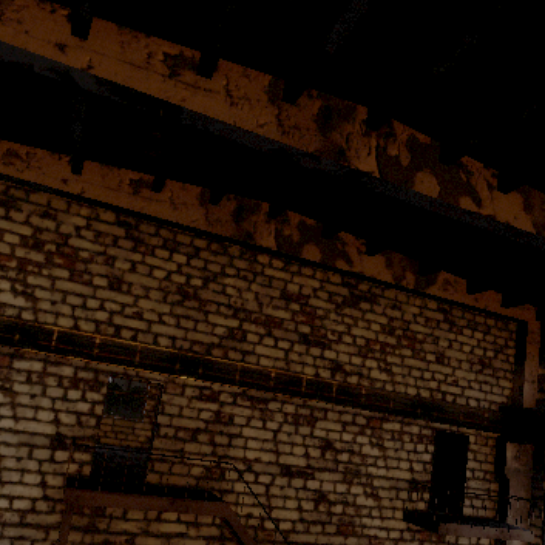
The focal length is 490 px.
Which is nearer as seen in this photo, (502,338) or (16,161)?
(16,161)

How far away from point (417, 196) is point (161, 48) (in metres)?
4.66

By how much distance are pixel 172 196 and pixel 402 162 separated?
17.4 feet

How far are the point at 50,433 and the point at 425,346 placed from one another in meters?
9.85

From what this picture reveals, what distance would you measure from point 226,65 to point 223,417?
7.24 m

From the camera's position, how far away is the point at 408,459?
41.9 feet

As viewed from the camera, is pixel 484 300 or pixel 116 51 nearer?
pixel 116 51

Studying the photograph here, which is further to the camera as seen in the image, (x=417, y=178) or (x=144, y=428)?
(x=144, y=428)

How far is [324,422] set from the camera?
39.7ft

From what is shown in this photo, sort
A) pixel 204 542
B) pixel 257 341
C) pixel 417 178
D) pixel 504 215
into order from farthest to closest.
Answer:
pixel 257 341, pixel 204 542, pixel 504 215, pixel 417 178

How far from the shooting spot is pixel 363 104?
28.2ft

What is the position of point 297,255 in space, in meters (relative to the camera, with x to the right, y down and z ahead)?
(0.61, -0.36, 12.45)

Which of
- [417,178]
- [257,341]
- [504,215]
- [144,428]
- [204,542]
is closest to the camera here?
[417,178]

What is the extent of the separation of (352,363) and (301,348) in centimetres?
151

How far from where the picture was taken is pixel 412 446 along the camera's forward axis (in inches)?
508

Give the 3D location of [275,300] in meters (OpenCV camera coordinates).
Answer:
(0.08, 0.74, 12.38)

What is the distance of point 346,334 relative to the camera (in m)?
12.9

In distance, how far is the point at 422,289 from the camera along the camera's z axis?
44.9ft

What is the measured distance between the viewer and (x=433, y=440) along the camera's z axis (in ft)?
43.3

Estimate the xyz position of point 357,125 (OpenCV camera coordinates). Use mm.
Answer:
(1370, -2305, 8478)

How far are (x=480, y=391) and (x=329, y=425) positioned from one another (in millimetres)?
5059

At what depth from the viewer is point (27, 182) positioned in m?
10.6

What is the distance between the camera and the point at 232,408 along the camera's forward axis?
11299mm
